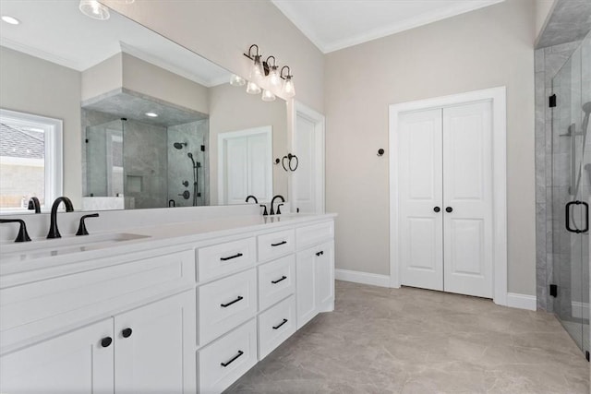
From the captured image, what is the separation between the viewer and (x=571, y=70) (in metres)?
2.24

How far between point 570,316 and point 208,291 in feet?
8.78

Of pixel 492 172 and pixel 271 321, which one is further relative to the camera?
pixel 492 172

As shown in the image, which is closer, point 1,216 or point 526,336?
point 1,216

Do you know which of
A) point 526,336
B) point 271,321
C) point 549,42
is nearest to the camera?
point 271,321

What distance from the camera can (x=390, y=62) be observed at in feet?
11.1

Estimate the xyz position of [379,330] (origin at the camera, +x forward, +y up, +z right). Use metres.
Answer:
(2.28, -1.05, 0.65)

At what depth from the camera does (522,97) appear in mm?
2742

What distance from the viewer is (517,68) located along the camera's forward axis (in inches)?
109

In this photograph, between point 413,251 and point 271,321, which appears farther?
point 413,251

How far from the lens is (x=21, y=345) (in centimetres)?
78

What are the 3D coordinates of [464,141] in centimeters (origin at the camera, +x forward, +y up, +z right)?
(305, 58, 177)

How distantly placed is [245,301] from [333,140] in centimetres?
263

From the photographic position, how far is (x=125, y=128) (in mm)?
1588

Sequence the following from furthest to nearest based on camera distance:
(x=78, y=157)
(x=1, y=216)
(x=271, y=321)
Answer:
(x=271, y=321) > (x=78, y=157) > (x=1, y=216)

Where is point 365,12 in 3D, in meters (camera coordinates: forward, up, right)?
(3.08, 1.95, 0.74)

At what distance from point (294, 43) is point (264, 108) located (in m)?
1.00

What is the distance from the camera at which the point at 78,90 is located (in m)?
1.39

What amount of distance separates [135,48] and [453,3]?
10.00 feet

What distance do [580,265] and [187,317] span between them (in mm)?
2582

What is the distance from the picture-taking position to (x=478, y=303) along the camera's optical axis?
9.44ft

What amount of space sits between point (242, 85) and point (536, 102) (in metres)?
2.68

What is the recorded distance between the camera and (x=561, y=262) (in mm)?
2449
